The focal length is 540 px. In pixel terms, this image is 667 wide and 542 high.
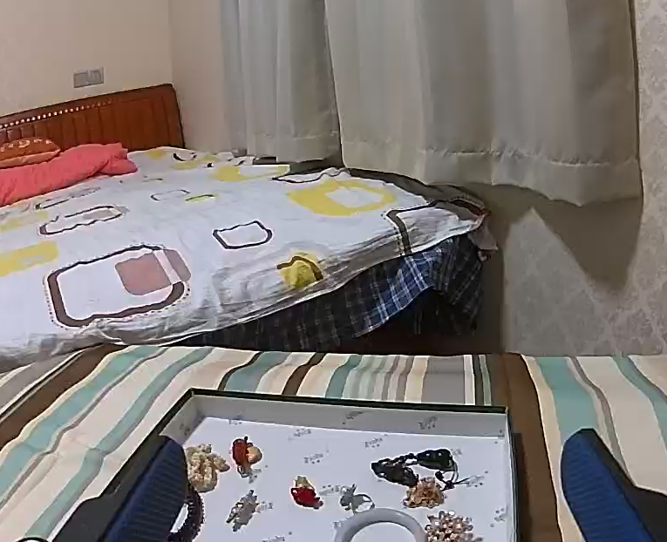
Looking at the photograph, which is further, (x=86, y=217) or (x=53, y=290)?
(x=86, y=217)

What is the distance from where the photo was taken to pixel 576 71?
79.1 centimetres

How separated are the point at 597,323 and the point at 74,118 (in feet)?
8.529

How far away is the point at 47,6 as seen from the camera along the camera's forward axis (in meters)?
2.301

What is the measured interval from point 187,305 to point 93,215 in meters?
0.686

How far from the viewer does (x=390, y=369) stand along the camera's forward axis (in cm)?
63.8

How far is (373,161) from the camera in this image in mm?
1363

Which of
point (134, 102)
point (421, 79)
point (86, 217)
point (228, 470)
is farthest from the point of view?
point (134, 102)

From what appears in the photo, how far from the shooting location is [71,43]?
244.6cm

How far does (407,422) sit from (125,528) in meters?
0.440

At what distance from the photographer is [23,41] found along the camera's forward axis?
89.73 inches

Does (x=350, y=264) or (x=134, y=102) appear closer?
(x=350, y=264)

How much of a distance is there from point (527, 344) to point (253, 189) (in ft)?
2.675

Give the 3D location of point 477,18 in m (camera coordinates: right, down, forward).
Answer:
(0.287, -0.524, 0.986)

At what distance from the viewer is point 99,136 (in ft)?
8.518

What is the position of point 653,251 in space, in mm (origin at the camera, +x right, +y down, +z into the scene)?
(587, -43, 860)

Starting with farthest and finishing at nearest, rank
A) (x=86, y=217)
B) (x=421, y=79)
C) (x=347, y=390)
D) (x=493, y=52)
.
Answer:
(x=86, y=217) > (x=421, y=79) > (x=493, y=52) > (x=347, y=390)

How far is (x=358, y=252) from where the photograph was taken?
3.426ft

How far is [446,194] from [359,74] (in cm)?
39.4

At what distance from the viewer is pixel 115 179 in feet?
6.757

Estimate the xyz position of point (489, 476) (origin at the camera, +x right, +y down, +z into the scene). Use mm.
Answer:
(135, 179, 430)

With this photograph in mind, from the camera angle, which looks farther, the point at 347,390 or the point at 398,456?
the point at 347,390

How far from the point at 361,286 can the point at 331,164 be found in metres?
0.656
